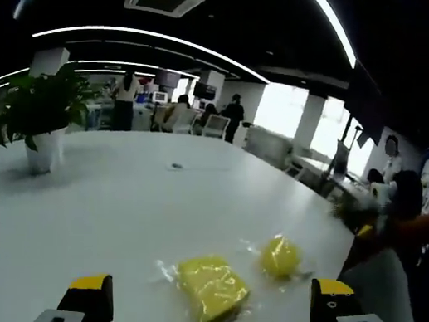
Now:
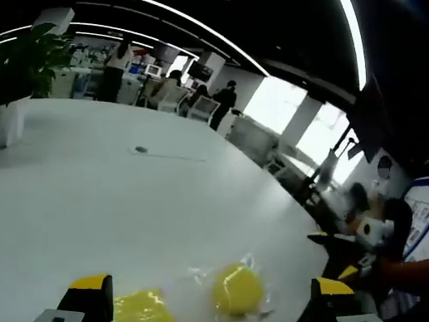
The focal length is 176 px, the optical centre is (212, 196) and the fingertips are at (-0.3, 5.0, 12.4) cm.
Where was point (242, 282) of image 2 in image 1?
[287, 249]
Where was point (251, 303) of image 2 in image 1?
[295, 266]
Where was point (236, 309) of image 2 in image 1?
[283, 271]
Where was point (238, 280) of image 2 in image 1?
[283, 248]
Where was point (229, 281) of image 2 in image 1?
[276, 250]
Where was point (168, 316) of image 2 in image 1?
[233, 270]
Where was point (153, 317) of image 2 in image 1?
[220, 270]
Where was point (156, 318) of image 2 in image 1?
[223, 271]
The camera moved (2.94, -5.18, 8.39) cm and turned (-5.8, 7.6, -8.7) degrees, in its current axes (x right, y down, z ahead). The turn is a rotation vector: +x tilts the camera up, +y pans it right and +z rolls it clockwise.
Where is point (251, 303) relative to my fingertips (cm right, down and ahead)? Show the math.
In image 1: (295, 266)
Lens distortion: too large to triangulate
Estimated depth ≈ 22.0 cm
Right of the camera ≈ 5.8 cm
Down from the camera ≈ 15.7 cm
Offset = (right, down, depth) − fingertips = (5.8, 15.7, 22.0) − (-0.3, 5.0, 12.4) = (6.1, 10.7, 9.6) cm
Between the fingers? no
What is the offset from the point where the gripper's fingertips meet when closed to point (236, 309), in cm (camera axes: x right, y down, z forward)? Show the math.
In image 1: (283, 271)
Lens distortion: too large to triangulate
Estimated depth ≈ 20.8 cm
Right of the camera ≈ 3.4 cm
Down from the camera ≈ 15.7 cm
Offset = (right, down, depth) − fingertips = (3.4, 15.7, 20.8) − (-0.3, 5.0, 12.4) = (3.7, 10.7, 8.4) cm
Between the fingers? no
